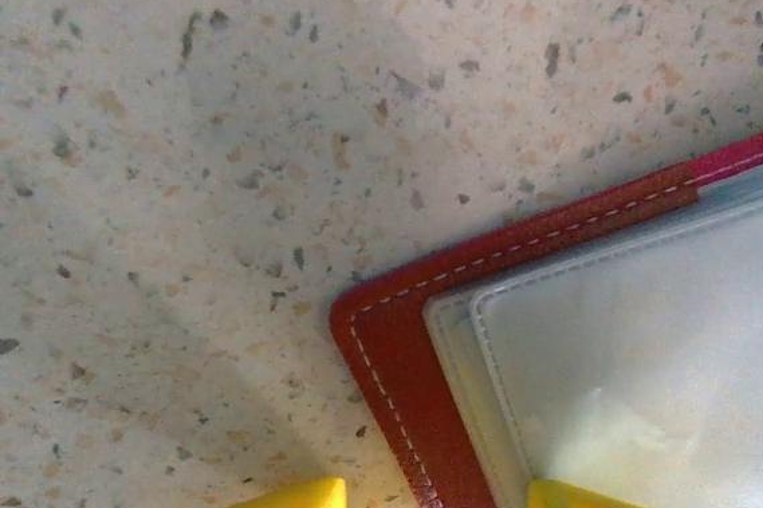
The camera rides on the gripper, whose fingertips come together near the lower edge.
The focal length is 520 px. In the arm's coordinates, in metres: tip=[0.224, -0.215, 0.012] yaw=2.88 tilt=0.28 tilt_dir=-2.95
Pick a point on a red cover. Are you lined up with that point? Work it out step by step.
Red cover: at (377, 319)
Going straight down, the gripper lands at: (434, 500)
Gap right in the picture: about -0.009 m
Gap up in the picture: about 0.036 m
Picture right, in the arm's axes = (cos(yaw), sin(yaw)) = (cos(2.88), sin(2.88)) = (-0.966, 0.259)
Picture up, in the arm's axes = (-sin(yaw), cos(yaw)) = (-0.259, -0.966)
Move = gap right * picture right + gap up * picture up = -0.009 * (-0.966, 0.259) + 0.036 * (-0.259, -0.966) = (-0.001, -0.037) m
Goal = tip + move = (0.224, -0.215) + (-0.001, -0.037) = (0.223, -0.252) m
Distance to move = sqrt((-0.001)^2 + (-0.037)^2) = 0.037 m
Lined up (within 0.02 m)? 0.037 >= 0.02, so no
